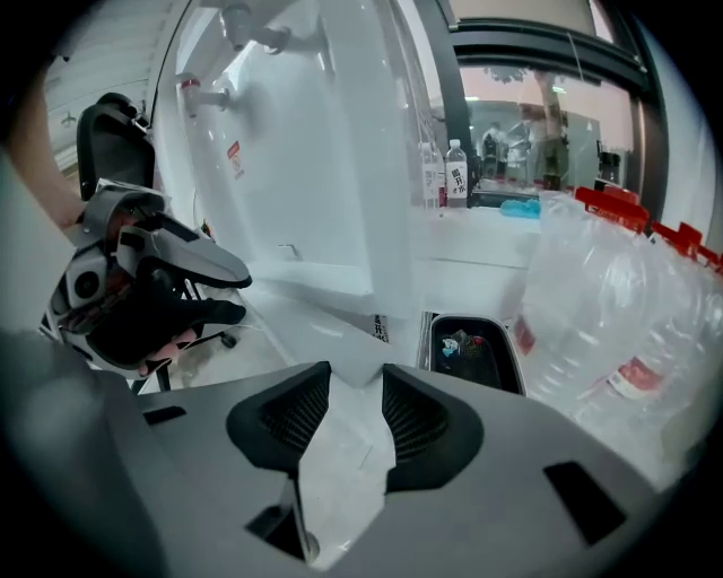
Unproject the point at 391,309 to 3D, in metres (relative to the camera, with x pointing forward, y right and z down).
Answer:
(0.121, 0.023, 0.019)

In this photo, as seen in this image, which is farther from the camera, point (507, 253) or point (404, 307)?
point (507, 253)

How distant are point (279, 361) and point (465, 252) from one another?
0.695m

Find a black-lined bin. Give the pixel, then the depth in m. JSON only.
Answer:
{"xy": [470, 344], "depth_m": 0.354}

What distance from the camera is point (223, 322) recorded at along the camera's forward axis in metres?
0.116

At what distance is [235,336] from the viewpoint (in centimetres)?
67.6

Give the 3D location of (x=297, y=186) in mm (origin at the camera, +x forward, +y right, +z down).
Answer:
(135, -55, -87)

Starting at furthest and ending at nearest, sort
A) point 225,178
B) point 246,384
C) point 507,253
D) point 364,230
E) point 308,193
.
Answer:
point 507,253 → point 225,178 → point 308,193 → point 364,230 → point 246,384

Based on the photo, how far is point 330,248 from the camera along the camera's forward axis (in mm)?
156

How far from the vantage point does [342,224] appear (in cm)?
13.4

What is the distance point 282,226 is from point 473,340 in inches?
18.01

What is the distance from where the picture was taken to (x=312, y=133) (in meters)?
0.100

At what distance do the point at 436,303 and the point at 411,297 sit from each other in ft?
1.470

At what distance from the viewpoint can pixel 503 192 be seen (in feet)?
1.619

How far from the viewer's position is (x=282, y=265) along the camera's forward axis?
19.5 cm

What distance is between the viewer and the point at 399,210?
3.27 inches

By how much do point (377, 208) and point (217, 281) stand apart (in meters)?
0.120

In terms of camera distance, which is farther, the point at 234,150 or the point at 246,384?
the point at 234,150
